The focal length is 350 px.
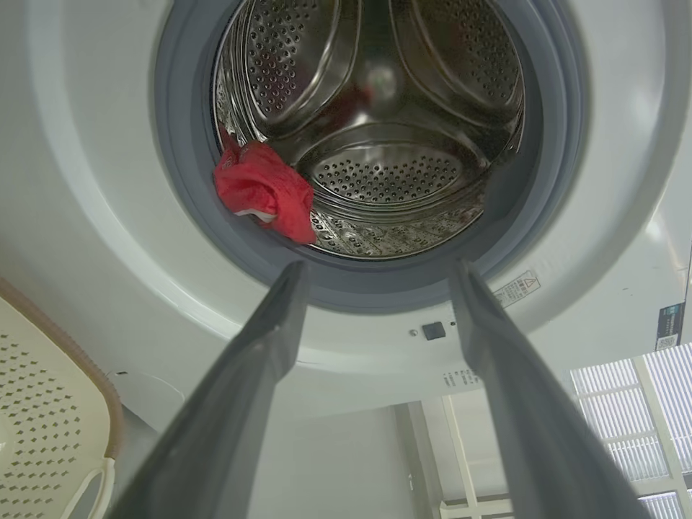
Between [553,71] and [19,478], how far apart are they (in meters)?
0.631

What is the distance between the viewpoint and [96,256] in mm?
369

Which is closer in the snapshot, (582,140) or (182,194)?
(582,140)

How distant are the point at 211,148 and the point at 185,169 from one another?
2.07 inches

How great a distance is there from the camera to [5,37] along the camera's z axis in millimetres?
261

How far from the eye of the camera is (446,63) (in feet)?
1.849

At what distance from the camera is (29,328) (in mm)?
363

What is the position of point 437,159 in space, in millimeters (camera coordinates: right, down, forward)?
(180, -198, 687)

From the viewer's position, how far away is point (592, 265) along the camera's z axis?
312 mm

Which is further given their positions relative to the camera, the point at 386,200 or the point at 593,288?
the point at 386,200

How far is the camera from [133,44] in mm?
273

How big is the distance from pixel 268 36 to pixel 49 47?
1.353 ft

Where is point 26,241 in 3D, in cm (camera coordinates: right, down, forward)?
(-31.1, -1.8, 37.0)

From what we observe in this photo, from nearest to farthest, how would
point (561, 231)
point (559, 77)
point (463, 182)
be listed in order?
point (559, 77) < point (561, 231) < point (463, 182)

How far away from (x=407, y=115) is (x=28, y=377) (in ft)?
2.091

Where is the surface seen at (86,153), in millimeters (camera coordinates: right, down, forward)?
(-226, -93, 327)

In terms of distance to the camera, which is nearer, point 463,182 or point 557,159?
point 557,159

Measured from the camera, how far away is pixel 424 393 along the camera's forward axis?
0.435m

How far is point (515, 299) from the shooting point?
1.170 ft

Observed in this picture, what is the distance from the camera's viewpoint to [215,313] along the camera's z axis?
1.359 ft

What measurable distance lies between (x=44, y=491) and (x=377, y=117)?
2.196 ft

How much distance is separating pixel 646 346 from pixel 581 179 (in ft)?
0.707

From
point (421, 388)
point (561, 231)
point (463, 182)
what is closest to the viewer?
point (561, 231)
